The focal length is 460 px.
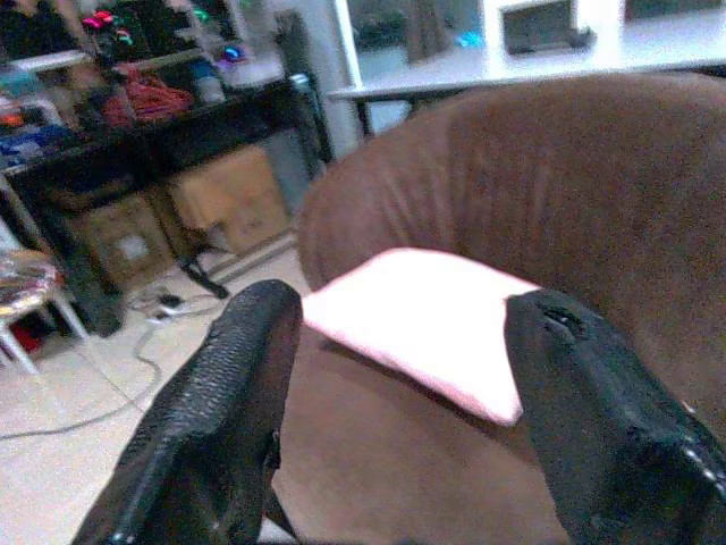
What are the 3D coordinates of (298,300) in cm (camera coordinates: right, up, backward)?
(-1.5, -0.6, -9.9)

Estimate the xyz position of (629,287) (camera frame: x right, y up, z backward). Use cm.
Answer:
(35.9, -2.0, -63.6)

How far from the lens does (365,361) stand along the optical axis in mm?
735

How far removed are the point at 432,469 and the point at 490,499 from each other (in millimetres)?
74

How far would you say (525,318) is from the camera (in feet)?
0.295

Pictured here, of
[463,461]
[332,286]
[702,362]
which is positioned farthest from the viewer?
[332,286]

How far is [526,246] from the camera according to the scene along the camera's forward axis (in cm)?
78.4

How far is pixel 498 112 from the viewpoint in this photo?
0.823 meters

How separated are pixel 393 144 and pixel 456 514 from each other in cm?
65.6

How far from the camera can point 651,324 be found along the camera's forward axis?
577mm

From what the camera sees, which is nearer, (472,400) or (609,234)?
(472,400)

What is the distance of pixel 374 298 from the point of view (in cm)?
70.7

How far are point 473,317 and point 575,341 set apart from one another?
21.75 inches

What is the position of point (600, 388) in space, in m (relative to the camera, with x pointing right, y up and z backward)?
(0.033, -0.017, -0.066)

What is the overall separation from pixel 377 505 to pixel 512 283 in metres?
0.351

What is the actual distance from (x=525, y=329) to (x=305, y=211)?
0.861 metres

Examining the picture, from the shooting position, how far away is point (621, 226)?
64.9cm

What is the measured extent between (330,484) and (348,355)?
221mm

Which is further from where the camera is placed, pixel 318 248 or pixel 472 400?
pixel 318 248

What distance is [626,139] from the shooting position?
653mm

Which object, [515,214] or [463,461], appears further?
[515,214]

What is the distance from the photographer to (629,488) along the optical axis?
2.43 inches

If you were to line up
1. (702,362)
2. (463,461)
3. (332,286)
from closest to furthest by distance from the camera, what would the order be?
(702,362)
(463,461)
(332,286)
